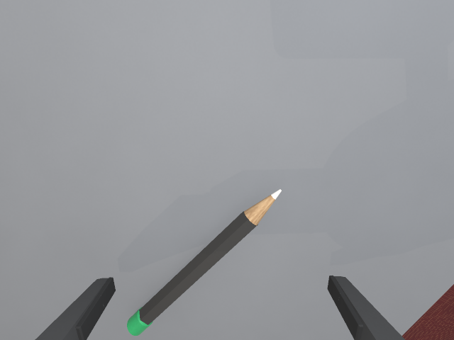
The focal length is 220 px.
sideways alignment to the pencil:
left: 0.4 in
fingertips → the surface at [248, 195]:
1.8 in
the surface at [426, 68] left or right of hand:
right
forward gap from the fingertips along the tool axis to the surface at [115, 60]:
0.4 in
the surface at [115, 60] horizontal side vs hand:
left
